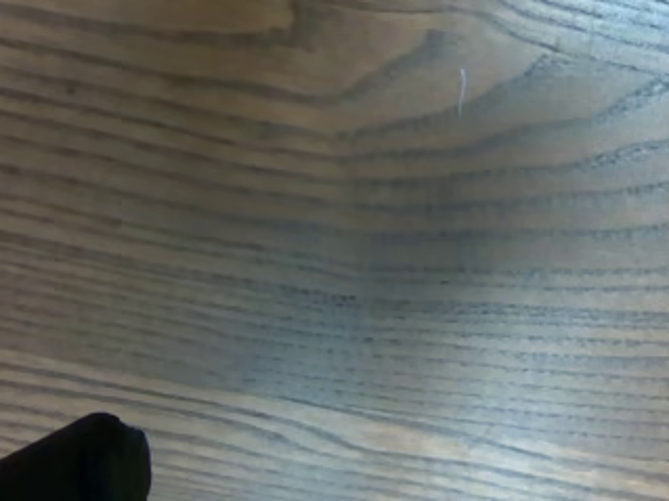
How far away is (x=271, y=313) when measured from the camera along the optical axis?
0.212 metres

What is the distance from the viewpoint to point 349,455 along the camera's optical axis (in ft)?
0.747

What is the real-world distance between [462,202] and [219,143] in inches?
2.71

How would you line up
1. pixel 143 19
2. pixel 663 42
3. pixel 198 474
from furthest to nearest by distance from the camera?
pixel 198 474
pixel 143 19
pixel 663 42

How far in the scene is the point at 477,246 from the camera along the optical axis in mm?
193

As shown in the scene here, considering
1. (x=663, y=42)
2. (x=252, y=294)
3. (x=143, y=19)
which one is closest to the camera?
(x=663, y=42)

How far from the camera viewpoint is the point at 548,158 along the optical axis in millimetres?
180

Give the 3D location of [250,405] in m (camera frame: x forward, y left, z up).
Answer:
(0.226, 0.025, -0.049)

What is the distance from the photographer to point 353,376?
216 mm

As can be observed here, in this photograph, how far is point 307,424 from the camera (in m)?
0.225

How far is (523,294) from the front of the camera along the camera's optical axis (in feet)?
0.644

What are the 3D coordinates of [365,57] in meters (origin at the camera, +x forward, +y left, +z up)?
(0.179, -0.009, 0.051)

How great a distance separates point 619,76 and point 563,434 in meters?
0.114

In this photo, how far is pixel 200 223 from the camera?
20.5 centimetres

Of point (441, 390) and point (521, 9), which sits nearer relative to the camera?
point (521, 9)

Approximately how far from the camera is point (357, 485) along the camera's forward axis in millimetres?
232

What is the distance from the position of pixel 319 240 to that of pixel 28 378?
10.5cm

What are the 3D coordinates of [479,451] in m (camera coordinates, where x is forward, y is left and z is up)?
(0.220, -0.047, -0.065)

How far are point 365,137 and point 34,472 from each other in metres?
0.124

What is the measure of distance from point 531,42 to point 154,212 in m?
0.116

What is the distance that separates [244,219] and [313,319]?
1.44 inches

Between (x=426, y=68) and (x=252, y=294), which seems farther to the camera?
(x=252, y=294)

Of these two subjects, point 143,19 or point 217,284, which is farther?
point 217,284
